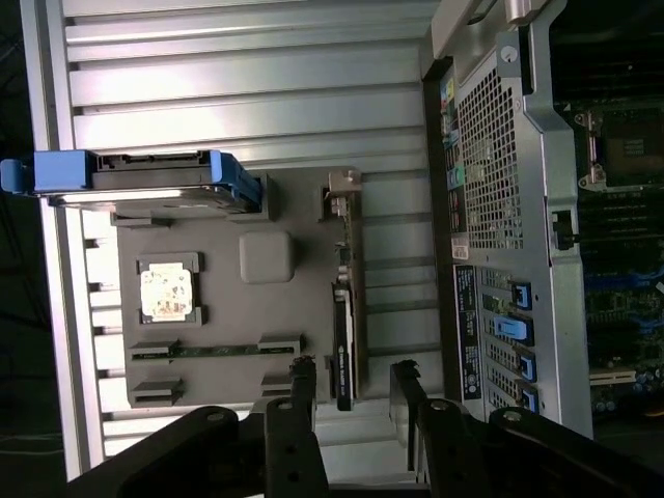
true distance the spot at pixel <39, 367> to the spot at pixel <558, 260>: 142.8 centimeters.
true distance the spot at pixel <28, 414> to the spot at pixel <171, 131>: 127.3 centimeters.
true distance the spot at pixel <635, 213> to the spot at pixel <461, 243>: 16.5 centimeters.
